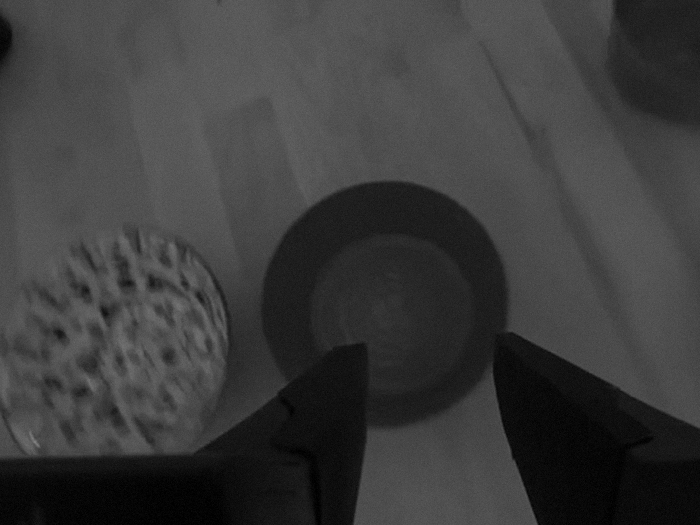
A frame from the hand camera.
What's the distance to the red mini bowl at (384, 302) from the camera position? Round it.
11 inches

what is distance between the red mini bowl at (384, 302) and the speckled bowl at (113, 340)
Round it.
6 inches

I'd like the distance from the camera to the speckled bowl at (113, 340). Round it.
11 inches

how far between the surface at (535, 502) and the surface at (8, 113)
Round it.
17 inches

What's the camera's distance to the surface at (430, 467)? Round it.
10 inches

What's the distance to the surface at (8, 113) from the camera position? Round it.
15 inches

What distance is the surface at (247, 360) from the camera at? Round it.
11 inches

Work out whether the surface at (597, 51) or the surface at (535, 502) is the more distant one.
The surface at (597, 51)

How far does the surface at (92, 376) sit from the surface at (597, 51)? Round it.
14 inches

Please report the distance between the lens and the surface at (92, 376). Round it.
10 inches

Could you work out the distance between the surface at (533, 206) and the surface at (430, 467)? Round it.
6 inches

